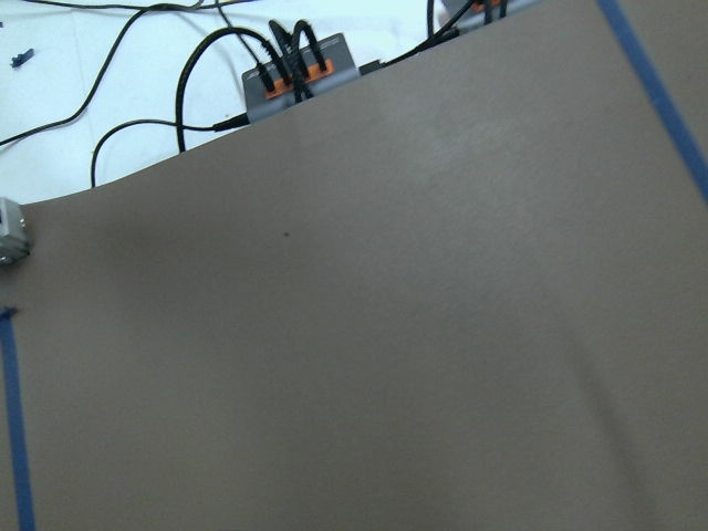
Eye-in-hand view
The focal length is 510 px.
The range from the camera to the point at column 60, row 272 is 31.8 cm.
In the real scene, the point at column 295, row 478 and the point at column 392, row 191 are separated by 16.1 cm, point to point.
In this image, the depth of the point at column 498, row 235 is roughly 27.2 cm.
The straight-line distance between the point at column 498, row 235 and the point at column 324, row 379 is 12.0 cm.
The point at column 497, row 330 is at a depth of 25.9 cm.
